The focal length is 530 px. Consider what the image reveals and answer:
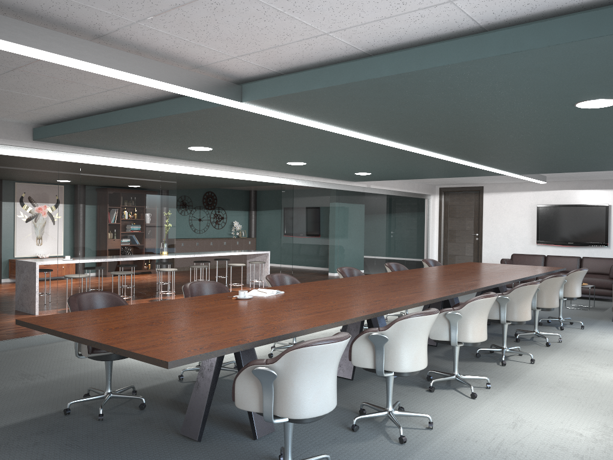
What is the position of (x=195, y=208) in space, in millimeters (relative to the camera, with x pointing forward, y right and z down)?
(14380, -3008, -576)

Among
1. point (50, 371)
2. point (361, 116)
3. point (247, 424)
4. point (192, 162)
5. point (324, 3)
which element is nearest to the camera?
point (324, 3)

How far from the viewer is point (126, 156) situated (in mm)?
6020

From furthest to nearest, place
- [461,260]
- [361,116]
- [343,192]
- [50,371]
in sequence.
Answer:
[461,260]
[343,192]
[50,371]
[361,116]

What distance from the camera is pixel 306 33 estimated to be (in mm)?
2593

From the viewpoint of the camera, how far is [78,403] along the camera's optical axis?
367 cm

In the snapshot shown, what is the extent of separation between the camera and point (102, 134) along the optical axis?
4.74 m

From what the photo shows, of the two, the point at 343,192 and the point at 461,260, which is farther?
the point at 461,260

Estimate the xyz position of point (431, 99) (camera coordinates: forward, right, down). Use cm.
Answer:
(322, 76, -79)

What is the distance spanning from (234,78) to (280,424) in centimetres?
222

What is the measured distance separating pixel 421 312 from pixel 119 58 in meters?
2.15

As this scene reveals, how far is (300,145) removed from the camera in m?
5.21

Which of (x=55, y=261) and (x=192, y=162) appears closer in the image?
(x=55, y=261)

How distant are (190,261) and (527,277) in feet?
31.4

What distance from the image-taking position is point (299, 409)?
7.69 feet

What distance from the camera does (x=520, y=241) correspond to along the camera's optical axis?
11.2 meters

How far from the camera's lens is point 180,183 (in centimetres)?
1075

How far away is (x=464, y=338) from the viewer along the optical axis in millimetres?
3938

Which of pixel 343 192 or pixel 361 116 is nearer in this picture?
pixel 361 116

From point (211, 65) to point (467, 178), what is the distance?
8077 mm

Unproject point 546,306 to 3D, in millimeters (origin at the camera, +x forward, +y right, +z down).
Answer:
(5666, 2559, 815)

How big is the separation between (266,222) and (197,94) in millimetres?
12632

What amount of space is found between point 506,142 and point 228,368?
10.4 ft
